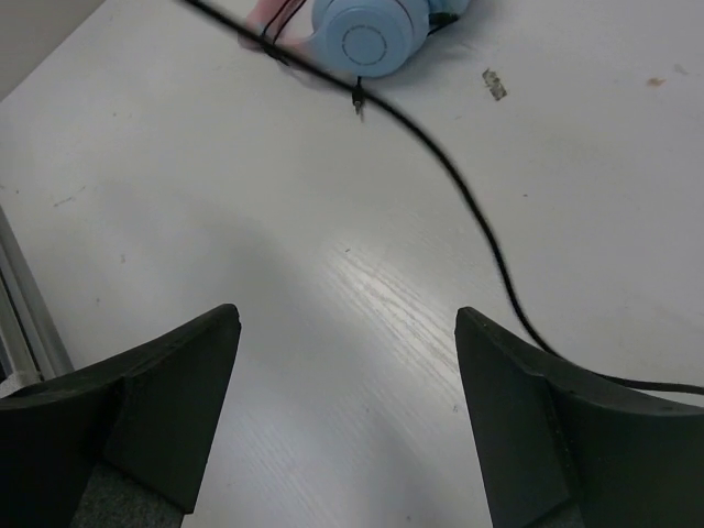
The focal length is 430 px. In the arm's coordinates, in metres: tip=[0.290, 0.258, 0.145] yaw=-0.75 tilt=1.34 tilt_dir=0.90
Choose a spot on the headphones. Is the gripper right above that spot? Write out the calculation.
Headphones: at (363, 37)
Spot straight below the gripper: (420, 380)
Error right in the picture: about -0.015 m
Error up in the picture: about 0.228 m
Picture right, in the arm's axes = (cos(yaw), sin(yaw)) = (cos(-0.75), sin(-0.75)) = (0.732, -0.682)
Picture up, in the arm's axes = (-sin(yaw), cos(yaw)) = (0.682, 0.732)
Move = error right * picture right + error up * picture up = -0.015 * (0.732, -0.682) + 0.228 * (0.682, 0.732) = (0.145, 0.177) m
Goal = tip + move = (0.290, 0.258) + (0.145, 0.177) = (0.435, 0.435) m
Length of the move = sqrt(0.145^2 + 0.177^2) = 0.229 m
Lined up (within 0.02 m)? 0.229 >= 0.02, so no
